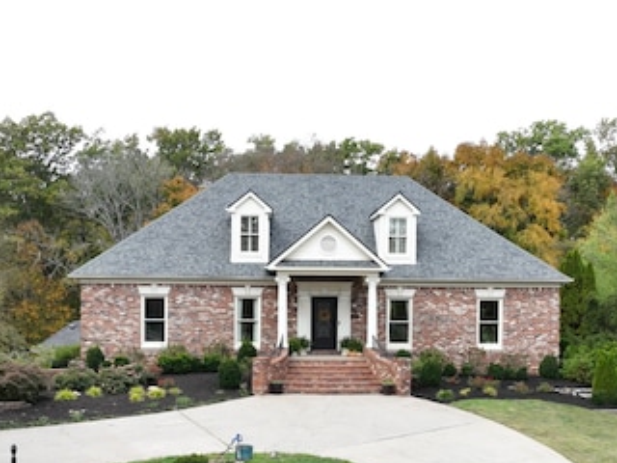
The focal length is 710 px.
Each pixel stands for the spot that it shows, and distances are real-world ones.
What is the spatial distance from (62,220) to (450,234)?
25.0 meters

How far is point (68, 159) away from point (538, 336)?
99.3ft

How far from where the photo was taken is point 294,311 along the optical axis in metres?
25.3

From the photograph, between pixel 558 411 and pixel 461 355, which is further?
pixel 461 355

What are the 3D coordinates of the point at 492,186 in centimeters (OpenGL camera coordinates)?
(891, 210, -3468)

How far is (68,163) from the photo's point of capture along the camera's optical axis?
144 ft

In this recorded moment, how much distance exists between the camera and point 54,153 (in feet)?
142

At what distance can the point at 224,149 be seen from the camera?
4932 centimetres

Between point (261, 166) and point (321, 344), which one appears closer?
point (321, 344)

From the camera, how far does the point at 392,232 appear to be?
26080 millimetres

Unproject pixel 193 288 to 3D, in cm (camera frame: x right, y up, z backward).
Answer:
(-400, -205, -2507)

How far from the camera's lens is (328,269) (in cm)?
2341

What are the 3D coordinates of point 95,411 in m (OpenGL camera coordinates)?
(-5.29, -4.51, -17.52)

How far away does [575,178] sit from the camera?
146 ft

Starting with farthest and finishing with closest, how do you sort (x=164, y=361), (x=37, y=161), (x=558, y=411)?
(x=37, y=161) → (x=164, y=361) → (x=558, y=411)

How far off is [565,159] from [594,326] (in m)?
24.5

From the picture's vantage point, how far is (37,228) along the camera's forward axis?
1497 inches

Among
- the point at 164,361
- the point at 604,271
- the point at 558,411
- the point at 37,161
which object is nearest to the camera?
the point at 558,411

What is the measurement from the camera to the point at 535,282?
82.0 ft

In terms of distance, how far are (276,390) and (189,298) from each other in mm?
6164

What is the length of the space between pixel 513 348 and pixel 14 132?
100 ft

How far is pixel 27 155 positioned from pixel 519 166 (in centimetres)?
2760

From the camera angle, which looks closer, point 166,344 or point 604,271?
point 166,344
